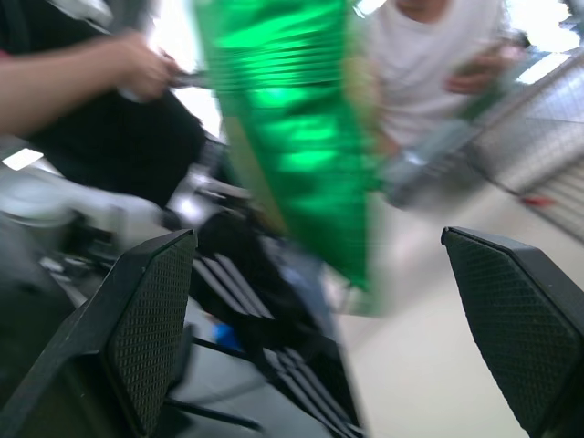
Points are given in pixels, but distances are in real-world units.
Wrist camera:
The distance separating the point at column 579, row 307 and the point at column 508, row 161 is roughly 455 millimeters.
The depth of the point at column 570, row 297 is 64 millimeters.
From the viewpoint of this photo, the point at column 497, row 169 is 449 millimeters away.
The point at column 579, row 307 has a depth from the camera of 62 millimeters.
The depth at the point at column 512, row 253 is 74 millimeters.
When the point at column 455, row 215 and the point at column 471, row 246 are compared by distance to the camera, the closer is the point at column 471, row 246.
